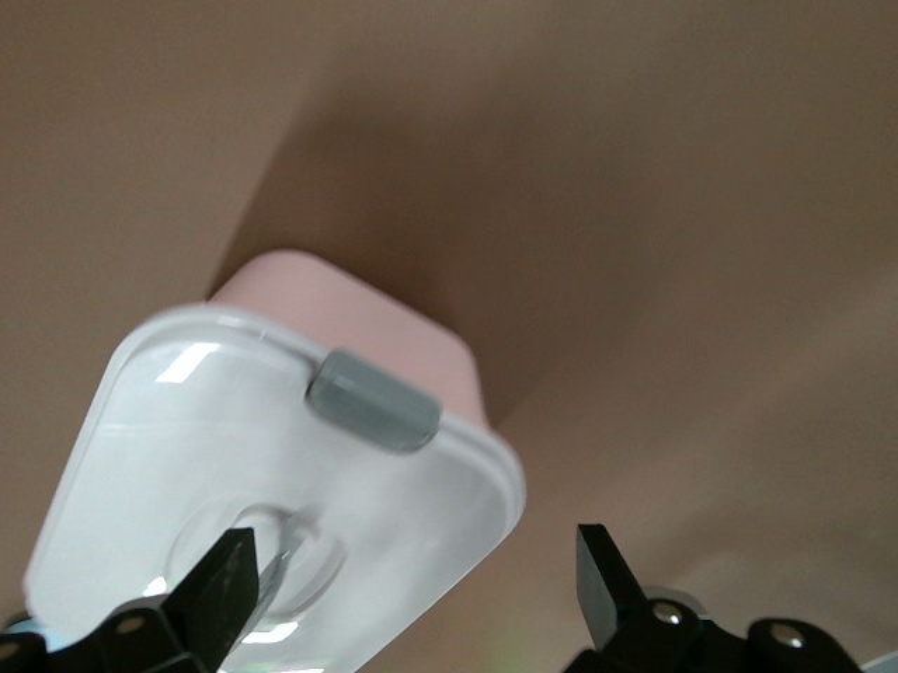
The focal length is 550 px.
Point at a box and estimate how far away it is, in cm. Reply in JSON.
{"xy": [212, 436], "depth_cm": 27.9}
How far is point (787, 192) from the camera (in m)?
0.363
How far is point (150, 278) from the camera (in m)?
0.403
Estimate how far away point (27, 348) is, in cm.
43.9
